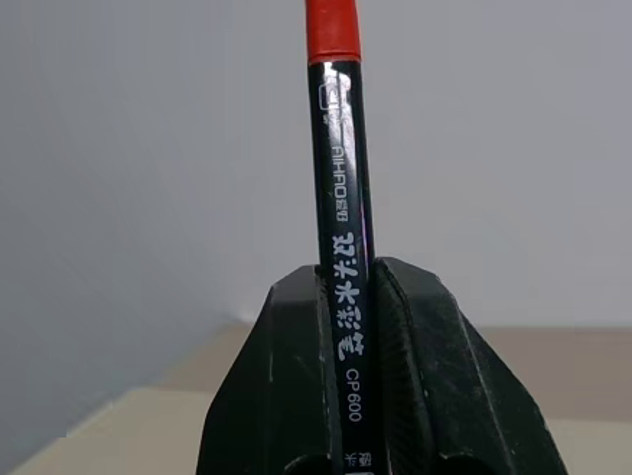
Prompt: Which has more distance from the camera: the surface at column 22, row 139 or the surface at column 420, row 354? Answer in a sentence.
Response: As for the surface at column 420, row 354 and the surface at column 22, row 139, the farther away is the surface at column 22, row 139.

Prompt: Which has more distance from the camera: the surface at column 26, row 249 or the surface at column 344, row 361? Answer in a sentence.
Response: As for the surface at column 344, row 361 and the surface at column 26, row 249, the farther away is the surface at column 26, row 249.

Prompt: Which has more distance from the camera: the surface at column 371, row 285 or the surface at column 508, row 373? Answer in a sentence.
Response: As for the surface at column 508, row 373 and the surface at column 371, row 285, the farther away is the surface at column 371, row 285.

